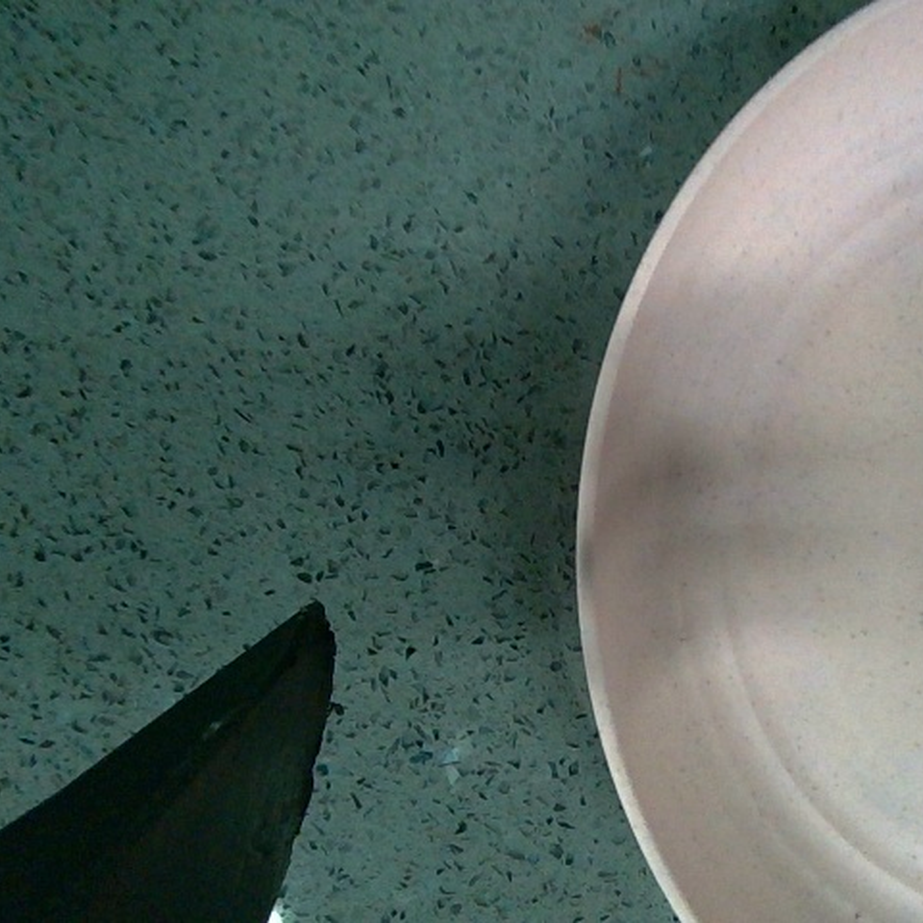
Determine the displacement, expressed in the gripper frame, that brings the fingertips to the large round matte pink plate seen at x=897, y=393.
right by 5.6 centimeters; up by 0.6 centimeters; forward by 6.6 centimeters
